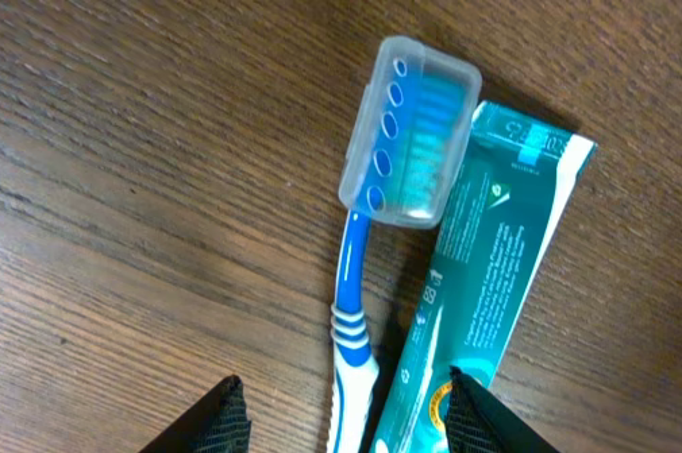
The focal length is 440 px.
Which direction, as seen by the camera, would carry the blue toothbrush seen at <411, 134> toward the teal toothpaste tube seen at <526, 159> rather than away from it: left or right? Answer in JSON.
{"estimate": "right"}
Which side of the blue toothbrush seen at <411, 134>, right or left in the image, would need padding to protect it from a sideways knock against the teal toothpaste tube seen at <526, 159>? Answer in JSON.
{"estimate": "right"}
